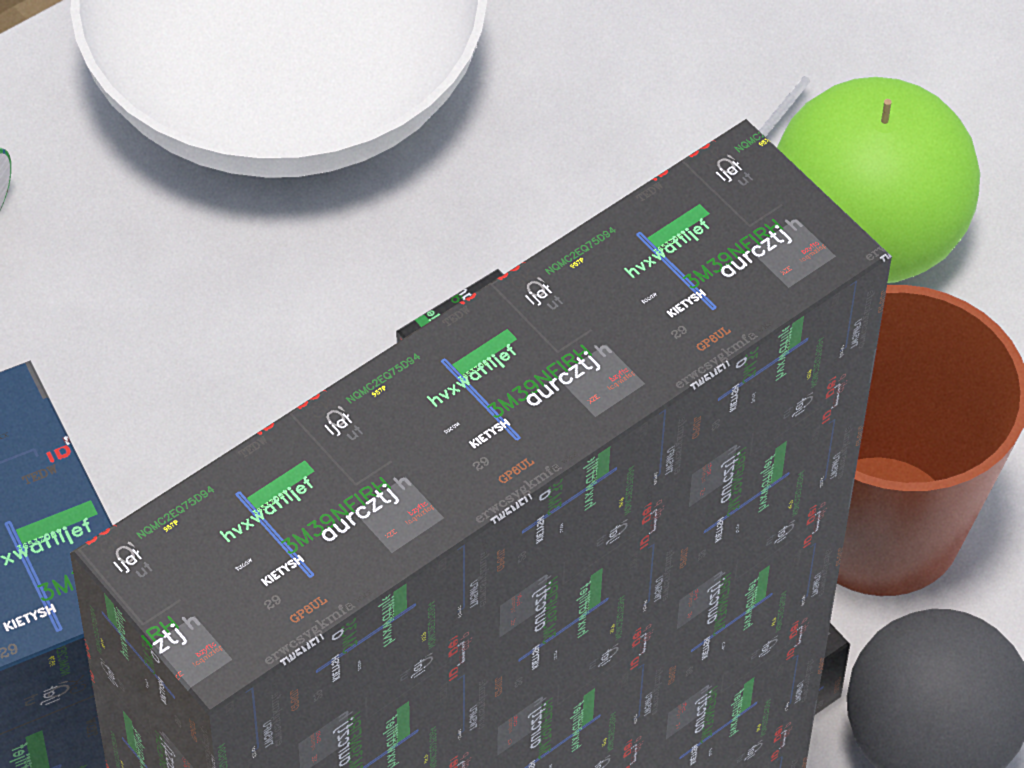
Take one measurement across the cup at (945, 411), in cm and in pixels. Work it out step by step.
True size ≈ 9.8 cm
Opposite edges: (915, 590), (964, 301)
Apparent size = √((964 - 915)² + (590 - 301)²) = 293 px
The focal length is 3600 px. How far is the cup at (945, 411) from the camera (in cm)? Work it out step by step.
Distance from the camera = focal length × true size / apparent size = 3600 × 9.8 / 293 = 120.4 cm
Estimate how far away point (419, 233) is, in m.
1.238
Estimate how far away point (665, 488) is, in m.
0.862
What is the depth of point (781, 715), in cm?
102.4
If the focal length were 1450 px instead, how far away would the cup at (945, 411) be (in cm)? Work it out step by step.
Distance from the camera = focal length × true size / apparent size = 1450 × 9.8 / 293 = 48.5 cm
